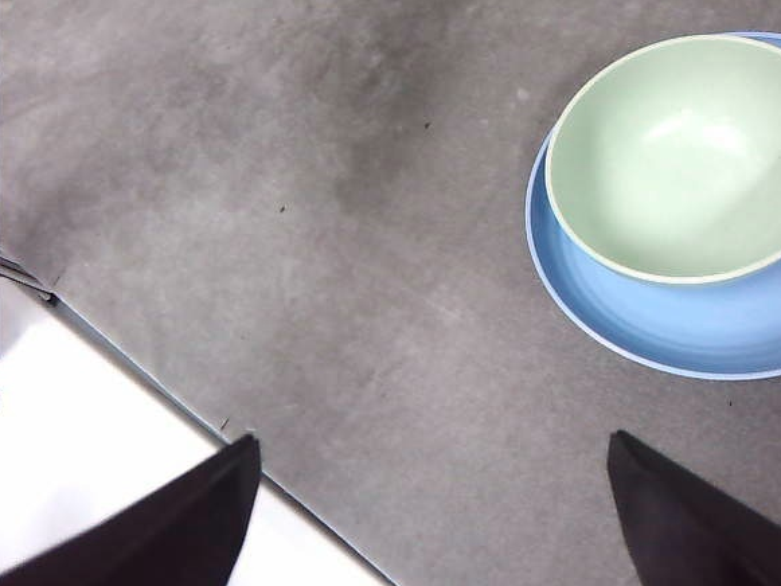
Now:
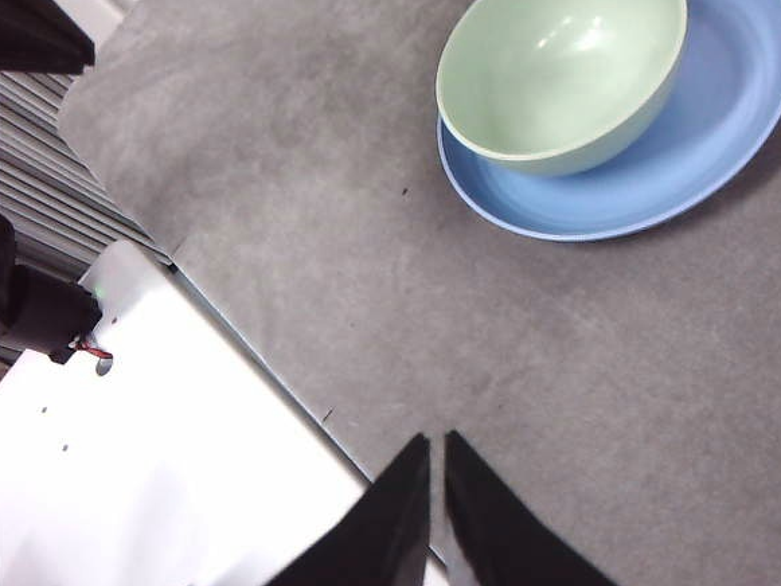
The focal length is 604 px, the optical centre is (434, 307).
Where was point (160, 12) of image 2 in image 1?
[20, 46]
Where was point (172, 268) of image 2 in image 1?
[53, 300]
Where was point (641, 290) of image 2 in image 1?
[493, 282]
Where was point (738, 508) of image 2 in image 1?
[579, 452]
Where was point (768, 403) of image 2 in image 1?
[596, 364]
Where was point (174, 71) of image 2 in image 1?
[39, 105]
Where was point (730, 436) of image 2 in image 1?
[569, 394]
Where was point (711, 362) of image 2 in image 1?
[551, 335]
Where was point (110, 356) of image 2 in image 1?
out of view
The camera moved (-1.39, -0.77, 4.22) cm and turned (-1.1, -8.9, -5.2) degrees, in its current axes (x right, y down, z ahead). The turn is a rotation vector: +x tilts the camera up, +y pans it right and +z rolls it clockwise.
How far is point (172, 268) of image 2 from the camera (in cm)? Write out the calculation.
Match in image 1: (53, 300)
Lens distortion: small
With the camera's turn undone = (53, 300) rotated by (1.1, 8.9, 5.2) degrees = (175, 262)
Shift in y = 262 - 268 = -6 px, too small to triangulate
Estimated depth ~ 51.5 cm
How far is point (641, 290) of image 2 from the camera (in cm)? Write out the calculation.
Match in image 1: (493, 282)
Lens distortion: small
With the camera's turn undone = (493, 282) rotated by (1.1, 8.9, 5.2) degrees = (593, 279)
Shift in x = 593 - 641 = -48 px
Pixels from centre = 593 - 434 = 159 px
Depth = (focal length * move right - pixels from centre * move ahead) / shift = (604 * (-1.39) - 159 * 4.22) / (-48) = (-839.56 - 670.98) / (-48) = -1510.54 / (-48) = 31.5 cm
